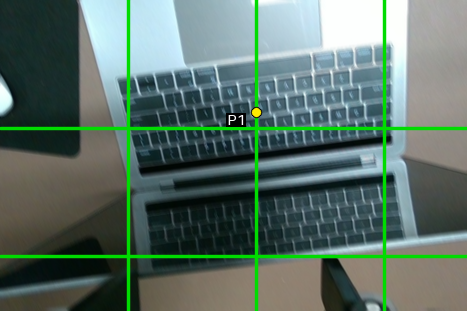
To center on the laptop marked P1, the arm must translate right.
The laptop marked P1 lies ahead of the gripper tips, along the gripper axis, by 163 millimeters.
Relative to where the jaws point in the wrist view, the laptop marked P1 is 83 millimeters up.
